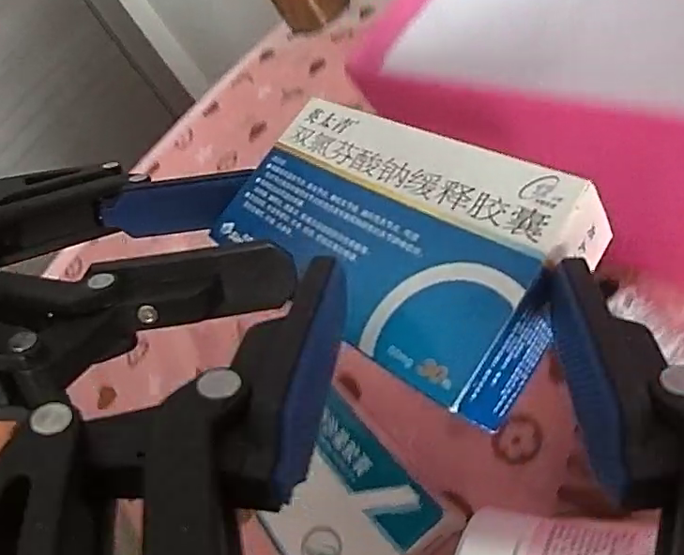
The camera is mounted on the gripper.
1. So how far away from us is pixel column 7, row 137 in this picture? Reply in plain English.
Pixel column 7, row 137 has a depth from the camera of 126.3 cm.
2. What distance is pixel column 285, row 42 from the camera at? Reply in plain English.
Looking through the camera, pixel column 285, row 42 is about 52.7 cm away.
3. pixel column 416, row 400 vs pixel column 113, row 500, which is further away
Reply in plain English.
Of pixel column 416, row 400 and pixel column 113, row 500, the more distant from the viewpoint is pixel column 416, row 400.
